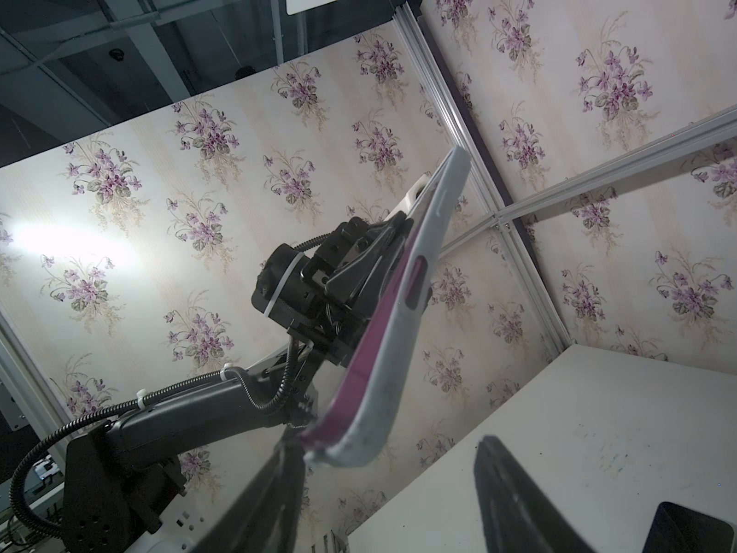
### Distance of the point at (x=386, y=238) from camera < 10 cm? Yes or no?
no

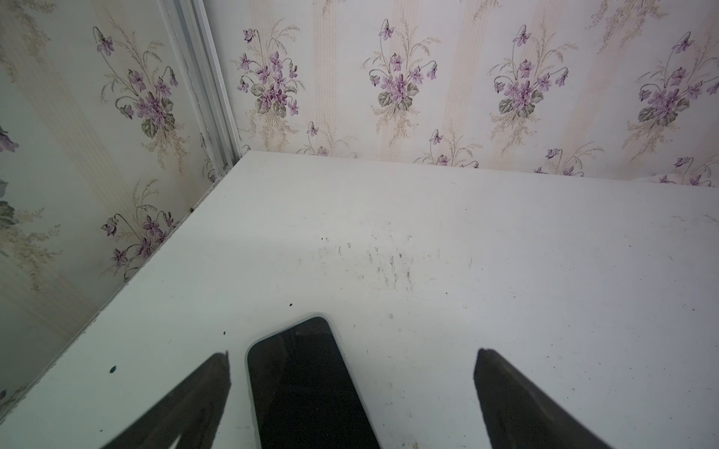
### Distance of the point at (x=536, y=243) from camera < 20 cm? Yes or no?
no

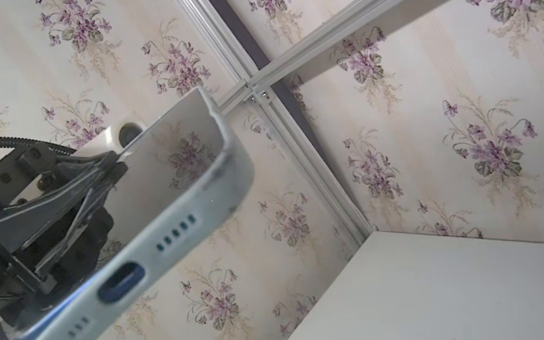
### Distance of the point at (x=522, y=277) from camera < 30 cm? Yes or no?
no

